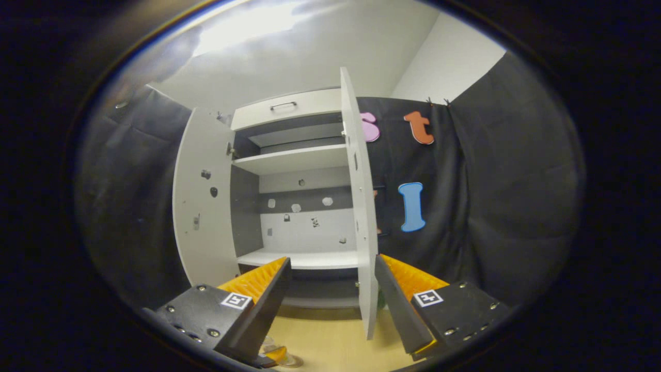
### Compute the depth of pixel [394, 282] in camera coordinates. Answer in mm. Just the number.
93

### Judging from the image, how far is pixel [375, 154] from pixel [455, 140]? Answer in mm. Just the number.
665

### How far apart, point to point, are pixel [261, 242] and pixel [445, 153]? Answer in mm. Just the number.
1289

### i need the depth for pixel [218, 139]
Answer in mm. Just the number.
477

### Along the viewing direction, how far away is pixel [265, 279]? Answer in mm. Just the number.
103

### Find the distance between pixel [375, 154] and the camera. Answer in mm. Just the number.
885

### If I drew a straight line from pixel [265, 279] to pixel [394, 282], how long would it be? Answer in mm. Just the number.
96

